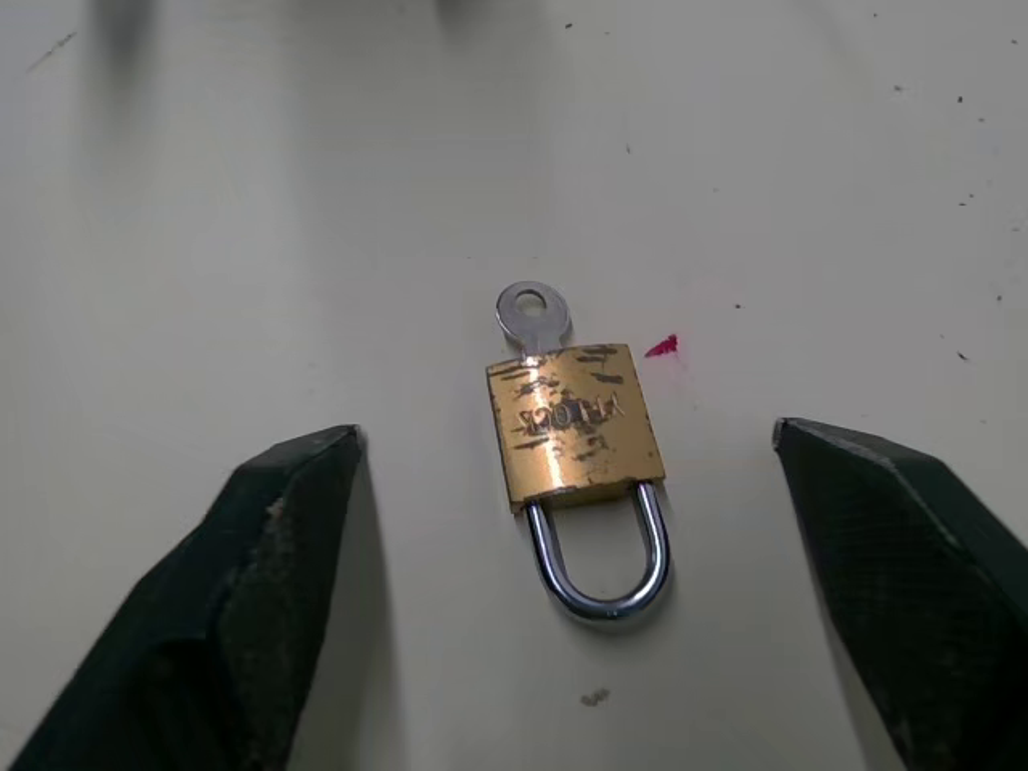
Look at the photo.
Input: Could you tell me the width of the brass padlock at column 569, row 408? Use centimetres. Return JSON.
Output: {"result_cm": 2.3}
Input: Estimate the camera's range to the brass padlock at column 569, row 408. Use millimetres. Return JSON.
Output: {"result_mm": 98}
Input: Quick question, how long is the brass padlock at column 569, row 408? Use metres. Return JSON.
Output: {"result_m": 0.056}
